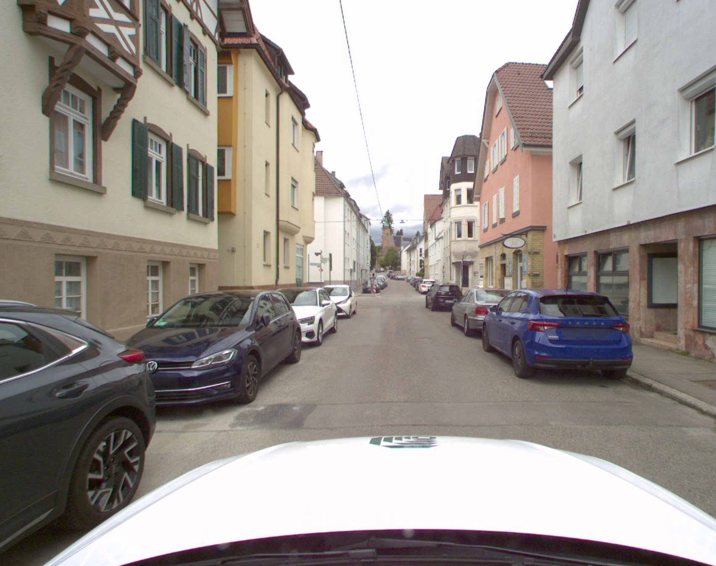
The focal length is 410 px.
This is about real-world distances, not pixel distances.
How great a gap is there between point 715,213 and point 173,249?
1182cm

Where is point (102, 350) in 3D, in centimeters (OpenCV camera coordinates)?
(-179, 47, 309)

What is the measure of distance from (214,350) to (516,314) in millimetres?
4828

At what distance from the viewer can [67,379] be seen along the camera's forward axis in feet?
8.52

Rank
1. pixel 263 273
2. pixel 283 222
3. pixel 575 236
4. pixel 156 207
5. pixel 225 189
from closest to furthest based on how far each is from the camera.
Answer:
1. pixel 156 207
2. pixel 575 236
3. pixel 225 189
4. pixel 263 273
5. pixel 283 222

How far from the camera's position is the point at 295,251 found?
22942 mm

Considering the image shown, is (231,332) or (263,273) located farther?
(263,273)

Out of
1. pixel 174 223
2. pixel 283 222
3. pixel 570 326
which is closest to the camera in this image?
pixel 570 326

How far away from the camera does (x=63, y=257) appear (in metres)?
7.75

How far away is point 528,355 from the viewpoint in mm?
6050

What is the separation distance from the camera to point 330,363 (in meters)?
7.98

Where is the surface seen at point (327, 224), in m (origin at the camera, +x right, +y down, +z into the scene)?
(-2.97, -5.87, 41.93)

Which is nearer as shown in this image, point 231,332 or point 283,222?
point 231,332

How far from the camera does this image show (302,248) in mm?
24969

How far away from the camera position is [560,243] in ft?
44.7

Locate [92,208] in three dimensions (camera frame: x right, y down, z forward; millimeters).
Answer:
(-4887, -1363, 8098)

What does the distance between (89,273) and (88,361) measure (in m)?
6.45

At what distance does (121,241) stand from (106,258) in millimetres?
584

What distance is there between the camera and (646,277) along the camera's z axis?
9.00 metres

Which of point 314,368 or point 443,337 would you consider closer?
point 314,368

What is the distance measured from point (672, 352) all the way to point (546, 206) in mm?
10253

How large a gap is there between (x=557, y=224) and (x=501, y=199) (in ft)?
26.4

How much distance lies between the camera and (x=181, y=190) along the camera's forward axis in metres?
11.1
